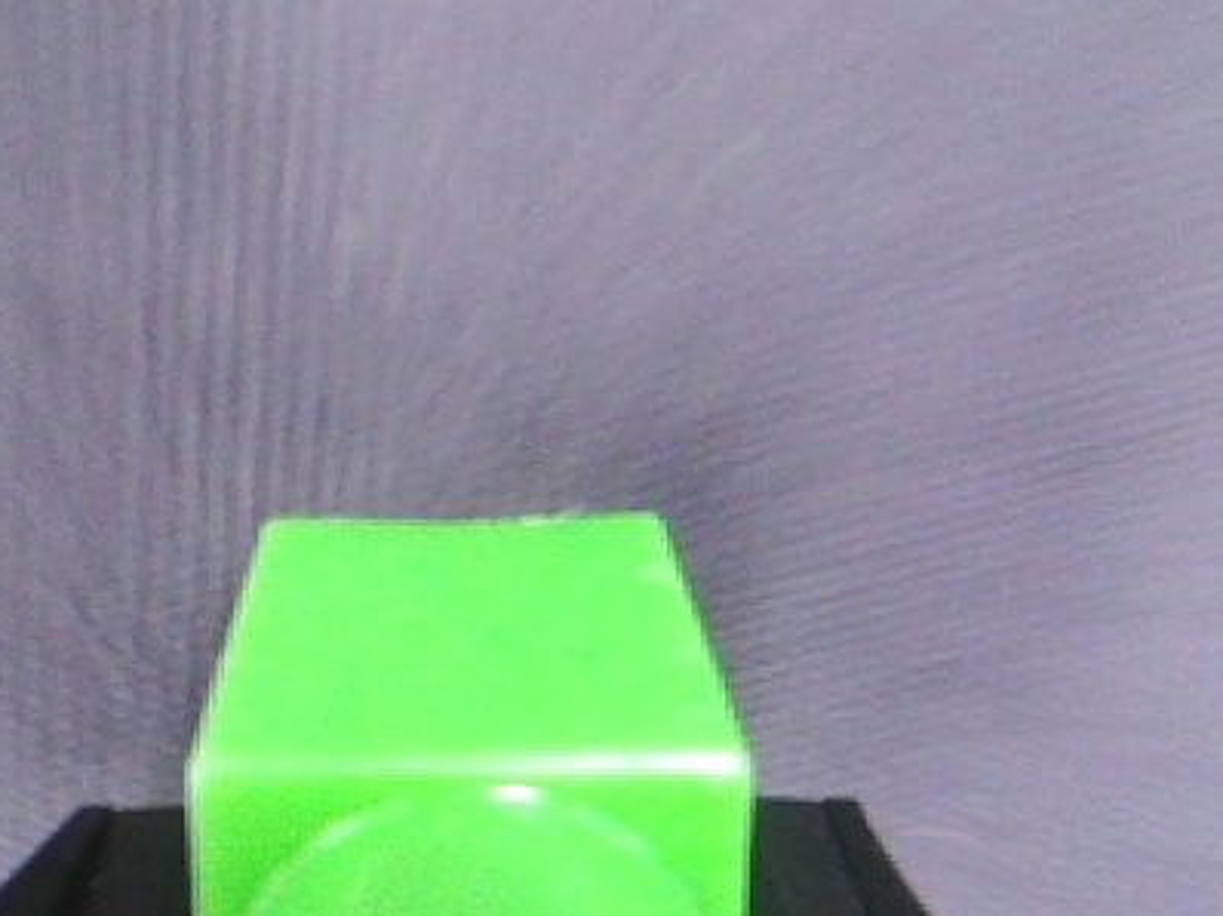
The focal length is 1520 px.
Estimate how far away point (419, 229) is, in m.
0.129
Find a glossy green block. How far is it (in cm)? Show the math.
Pixel: (471, 763)
Edge pixels: (195, 897), (745, 897)
Size in the image = 745 - 195 = 550 px
Actual size ≈ 3.1 cm
Distance from the camera = focal length × actual size / size in the image = 1520 × 3.1 / 550 = 8.6 cm
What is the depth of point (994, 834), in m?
0.145
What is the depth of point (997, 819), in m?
0.145
